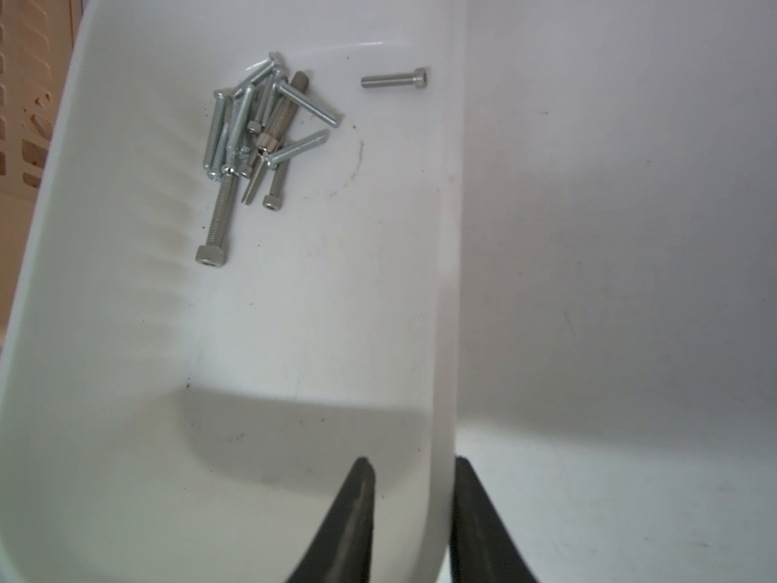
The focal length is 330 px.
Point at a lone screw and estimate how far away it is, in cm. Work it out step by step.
Pixel: (395, 80)
Edge pixels: (362, 77), (427, 77)
Size in the image = 427 − 362 = 65 px
Actual size ≈ 3.4 cm
Depth = focal length × actual size ÷ size in the image = 330 × 3.4 ÷ 65 = 17.3 cm
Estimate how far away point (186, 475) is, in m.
0.151
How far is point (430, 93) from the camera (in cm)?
16.6
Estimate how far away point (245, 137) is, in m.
0.177
